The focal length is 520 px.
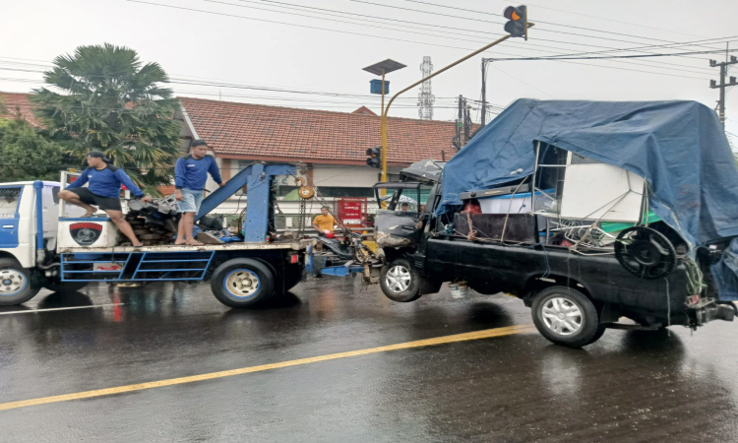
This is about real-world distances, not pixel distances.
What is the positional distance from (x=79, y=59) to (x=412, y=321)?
529 inches

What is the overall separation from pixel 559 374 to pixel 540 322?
3.11ft

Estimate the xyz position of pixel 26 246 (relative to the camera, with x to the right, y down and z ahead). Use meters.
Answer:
(-5.28, 0.39, 8.08)

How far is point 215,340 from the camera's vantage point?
6109 mm

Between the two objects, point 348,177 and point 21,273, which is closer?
point 21,273

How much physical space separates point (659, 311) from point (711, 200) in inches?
51.1

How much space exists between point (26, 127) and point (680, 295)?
1636 cm

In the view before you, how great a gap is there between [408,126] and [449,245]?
57.4ft

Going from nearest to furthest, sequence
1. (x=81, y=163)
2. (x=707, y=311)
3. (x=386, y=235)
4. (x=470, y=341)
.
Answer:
(x=707, y=311) → (x=470, y=341) → (x=386, y=235) → (x=81, y=163)

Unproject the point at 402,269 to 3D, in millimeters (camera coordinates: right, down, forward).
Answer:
(486, 684, 7512)

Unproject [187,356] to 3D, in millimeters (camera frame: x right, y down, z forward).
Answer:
(-1891, 1409, 5461)

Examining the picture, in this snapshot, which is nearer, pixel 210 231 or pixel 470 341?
pixel 470 341

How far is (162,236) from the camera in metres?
8.43

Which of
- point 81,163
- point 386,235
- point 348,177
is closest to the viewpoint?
point 386,235

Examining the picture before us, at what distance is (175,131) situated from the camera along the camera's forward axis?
16031 mm

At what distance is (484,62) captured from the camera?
2153 centimetres

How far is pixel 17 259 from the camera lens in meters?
8.08

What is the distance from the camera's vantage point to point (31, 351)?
5.68m

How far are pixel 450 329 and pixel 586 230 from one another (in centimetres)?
204

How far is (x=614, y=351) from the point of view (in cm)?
548

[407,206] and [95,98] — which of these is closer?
[407,206]

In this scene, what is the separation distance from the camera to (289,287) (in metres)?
8.96

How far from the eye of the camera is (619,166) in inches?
205
